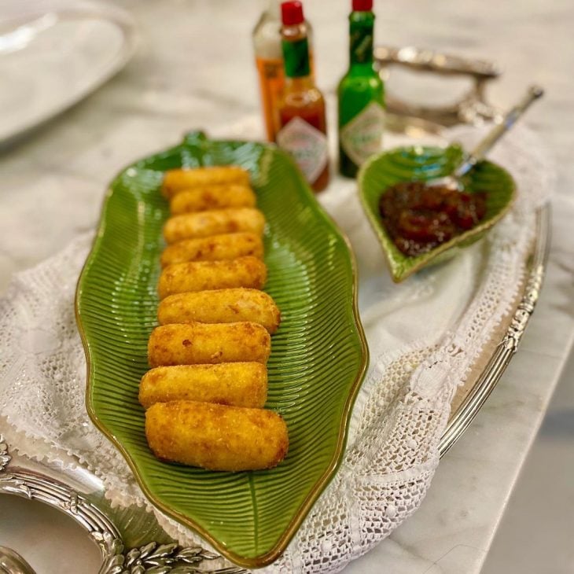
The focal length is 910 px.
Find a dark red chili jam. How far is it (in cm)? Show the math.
Location: (428, 215)
Endpoints: (383, 218), (485, 209)
Apparent size = sqrt((485 - 383)^2 + (218 - 209)^2) = 102 px
Actual size: about 6.5 cm
Depth = focal length * actual size / apparent size = 910 * 6.5 / 102 = 58.0 cm
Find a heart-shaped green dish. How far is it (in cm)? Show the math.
Location: (425, 171)
Endpoints: (362, 204), (513, 190)
Apparent size = sqrt((513 - 362)^2 + (204 - 190)^2) = 152 px
Actual size: about 10.2 cm
Depth = focal length * actual size / apparent size = 910 * 10.2 / 152 = 61.1 cm
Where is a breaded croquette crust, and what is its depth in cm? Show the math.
Location: (216, 436)
Endpoints: (145, 428), (287, 443)
Apparent size = sqrt((287 - 145)^2 + (443 - 428)^2) = 143 px
Actual size: about 7.4 cm
Depth = focal length * actual size / apparent size = 910 * 7.4 / 143 = 47.1 cm
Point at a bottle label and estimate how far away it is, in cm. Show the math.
Location: (305, 147)
Endpoints: (288, 121), (321, 173)
Apparent size = sqrt((321 - 288)^2 + (173 - 121)^2) = 62 px
Actual size: about 4.3 cm
Depth = focal length * actual size / apparent size = 910 * 4.3 / 62 = 63.1 cm
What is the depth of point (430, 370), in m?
0.510
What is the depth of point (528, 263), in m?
0.574
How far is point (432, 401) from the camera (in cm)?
49.5
